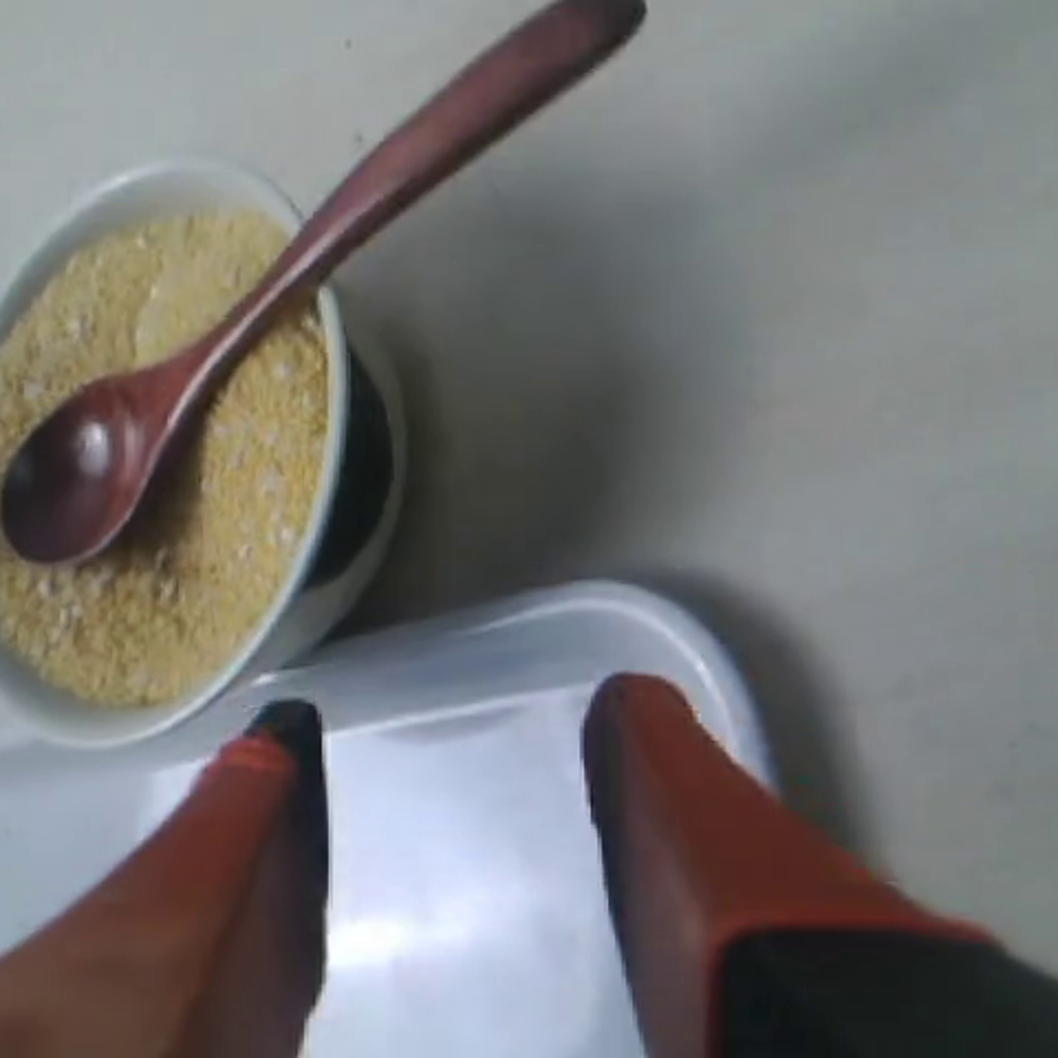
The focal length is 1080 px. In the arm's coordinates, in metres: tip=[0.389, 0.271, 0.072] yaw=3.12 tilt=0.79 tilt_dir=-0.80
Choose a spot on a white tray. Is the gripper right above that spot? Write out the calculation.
White tray: pixel (470, 946)
Where the gripper would land: (743, 749)
Error right in the picture ≈ -0.057 m
Error up in the picture ≈ -0.042 m
Picture right, in the arm's axes = (cos(yaw), sin(yaw)) = (cos(3.12), sin(3.12)) = (-1.000, 0.022)
Picture up, in the arm's axes = (-sin(yaw), cos(yaw)) = (-0.022, -1.000)
Move = error right × picture right + error up × picture up = -0.057 × (-1.000, 0.022) + (-0.042) × (-0.022, -1.000) = (0.058, 0.041) m
New position = tip + move = (0.389, 0.271) + (0.058, 0.041) = (0.447, 0.312) m
Distance to move = √(0.058² + 0.041²) = 0.071 m
Lined up (within 0.02 m)? 0.071 ≥ 0.02, so no
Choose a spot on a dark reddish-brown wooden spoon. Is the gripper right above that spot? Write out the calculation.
Dark reddish-brown wooden spoon: pixel (80, 474)
Where the gripper would land: (743, 749)
Error right in the picture ≈ -0.130 m
Error up in the picture ≈ 0.052 m
Picture right, in the arm's axes = (cos(yaw), sin(yaw)) = (cos(3.12), sin(3.12)) = (-1.000, 0.022)
Picture up, in the arm's axes = (-sin(yaw), cos(yaw)) = (-0.022, -1.000)
Move = error right × picture right + error up × picture up = -0.130 × (-1.000, 0.022) + 0.052 × (-0.022, -1.000) = (0.129, -0.055) m
New position = tip + move = (0.389, 0.271) + (0.129, -0.055) = (0.518, 0.216) m
Distance to move = √(0.129² + (-0.055)²) = 0.140 m
Lined up (within 0.02 m)? 0.140 ≥ 0.02, so no
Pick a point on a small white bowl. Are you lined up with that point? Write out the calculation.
Small white bowl: pixel (349, 530)
Where the gripper would land: (743, 749)
Error right in the picture ≈ -0.062 m
Error up in the picture ≈ 0.038 m
Picture right, in the arm's axes = (cos(yaw), sin(yaw)) = (cos(3.12), sin(3.12)) = (-1.000, 0.022)
Picture up, in the arm's axes = (-sin(yaw), cos(yaw)) = (-0.022, -1.000)
Move = error right × picture right + error up × picture up = -0.062 × (-1.000, 0.022) + 0.038 × (-0.022, -1.000) = (0.061, -0.039) m
New position = tip + move = (0.389, 0.271) + (0.061, -0.039) = (0.450, 0.232) m
Distance to move = √(0.061² + (-0.039)²) = 0.072 m
Lined up (within 0.02 m)? 0.072 ≥ 0.02, so no
